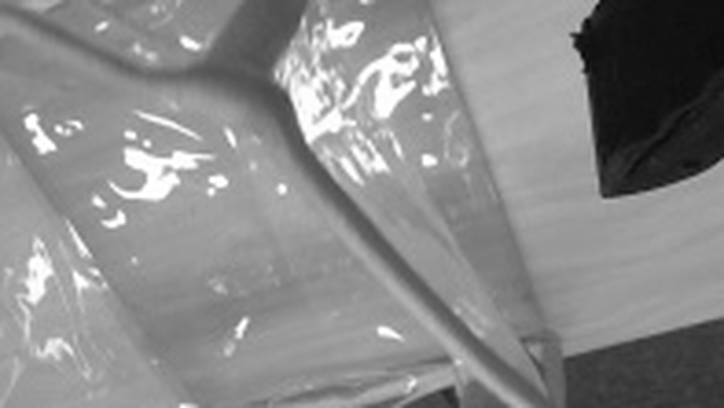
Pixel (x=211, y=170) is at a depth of 35 centimetres.
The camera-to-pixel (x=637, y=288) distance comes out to 37 centimetres.
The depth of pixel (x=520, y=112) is 33 centimetres.
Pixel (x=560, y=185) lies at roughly 34 centimetres from the camera.
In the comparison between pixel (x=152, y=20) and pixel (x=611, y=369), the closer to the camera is pixel (x=152, y=20).
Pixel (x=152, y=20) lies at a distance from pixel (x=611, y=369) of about 108 centimetres.
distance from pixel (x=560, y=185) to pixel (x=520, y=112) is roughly 4 centimetres
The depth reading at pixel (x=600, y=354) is 122 centimetres.
